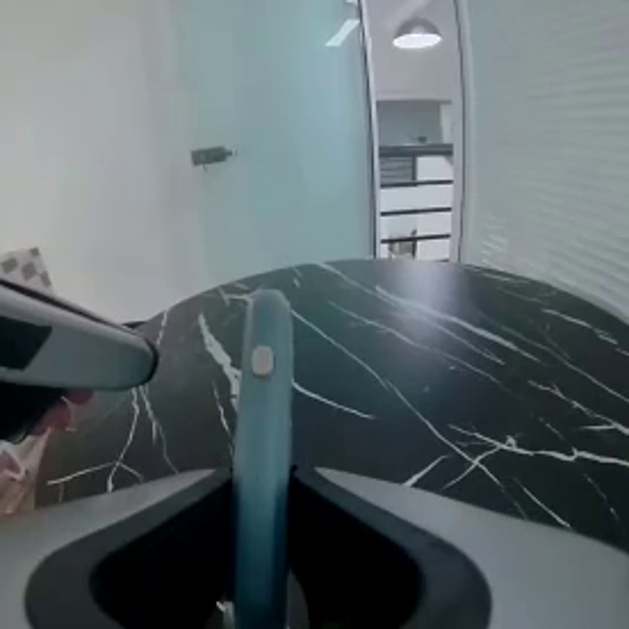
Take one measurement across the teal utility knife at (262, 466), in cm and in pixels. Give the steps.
Real size: about 1.7 cm
Edges: (233, 466), (290, 466)
Size in the image = 290 - 233 = 57 px
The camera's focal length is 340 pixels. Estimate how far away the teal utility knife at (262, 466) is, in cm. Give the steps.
Distance from the camera = focal length * real size / size in the image = 340 * 1.7 / 57 = 10.1 cm
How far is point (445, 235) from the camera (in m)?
2.34
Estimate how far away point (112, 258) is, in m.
1.87
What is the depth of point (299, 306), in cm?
59.4
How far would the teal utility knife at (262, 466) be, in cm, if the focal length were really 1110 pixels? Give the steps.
Distance from the camera = focal length * real size / size in the image = 1110 * 1.7 / 57 = 33.1 cm
